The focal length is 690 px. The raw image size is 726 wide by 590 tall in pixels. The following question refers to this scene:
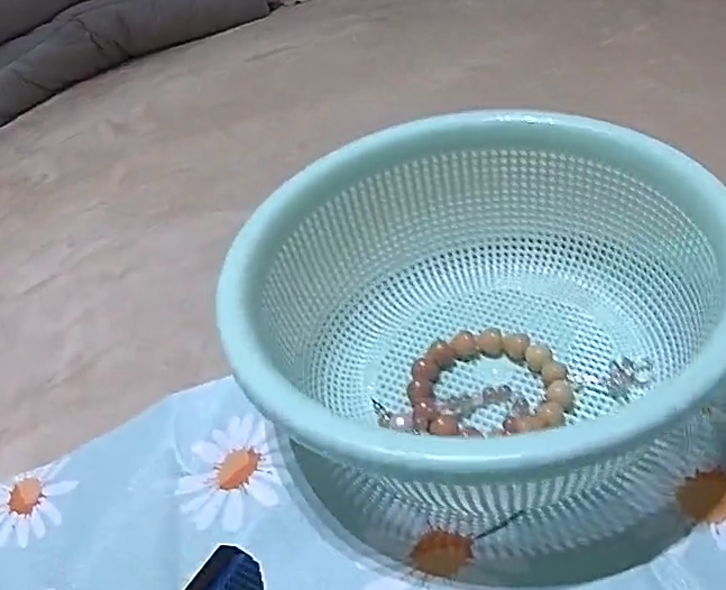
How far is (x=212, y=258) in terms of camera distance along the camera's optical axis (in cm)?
45.0

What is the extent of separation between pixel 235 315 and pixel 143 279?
23.3cm

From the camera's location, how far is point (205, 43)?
1.102 meters

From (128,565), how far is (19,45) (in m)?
1.154

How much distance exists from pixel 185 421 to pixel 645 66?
503 mm

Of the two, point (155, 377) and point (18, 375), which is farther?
point (18, 375)

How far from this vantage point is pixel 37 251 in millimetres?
566

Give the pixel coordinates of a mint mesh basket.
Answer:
(359, 212)

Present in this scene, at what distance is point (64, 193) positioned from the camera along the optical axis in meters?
0.665

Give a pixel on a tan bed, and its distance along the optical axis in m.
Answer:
(313, 75), 0.748 m

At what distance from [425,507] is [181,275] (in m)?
0.256

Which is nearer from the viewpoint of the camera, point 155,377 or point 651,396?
point 651,396

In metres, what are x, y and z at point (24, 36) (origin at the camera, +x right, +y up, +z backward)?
(-0.653, 0.476, -1.113)

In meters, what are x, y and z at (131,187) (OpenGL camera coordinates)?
(-0.216, 0.099, -0.610)

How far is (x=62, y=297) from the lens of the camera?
1.568ft

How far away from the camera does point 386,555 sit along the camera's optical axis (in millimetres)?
243

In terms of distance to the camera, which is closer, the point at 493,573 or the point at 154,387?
the point at 493,573

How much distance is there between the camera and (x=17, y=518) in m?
0.309

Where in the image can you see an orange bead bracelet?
(493, 346)

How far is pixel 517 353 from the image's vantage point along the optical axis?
0.302 m
